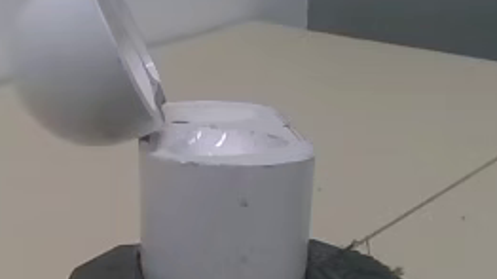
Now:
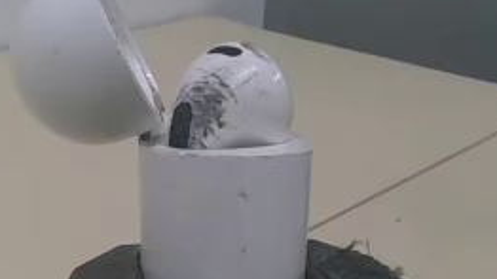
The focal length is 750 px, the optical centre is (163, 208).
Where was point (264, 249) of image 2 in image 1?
moved
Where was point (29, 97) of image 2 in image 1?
moved
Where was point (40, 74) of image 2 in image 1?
moved
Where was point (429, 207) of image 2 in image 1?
out of view
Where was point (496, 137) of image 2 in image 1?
out of view
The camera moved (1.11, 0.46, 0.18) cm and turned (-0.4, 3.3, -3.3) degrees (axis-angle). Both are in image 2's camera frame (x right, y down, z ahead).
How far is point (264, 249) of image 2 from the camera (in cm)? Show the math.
In image 1: it moved, so can't triangulate
Estimated depth ≈ 8.1 cm
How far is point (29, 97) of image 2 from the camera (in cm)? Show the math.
In image 1: it moved, so can't triangulate
Estimated depth ≈ 8.2 cm
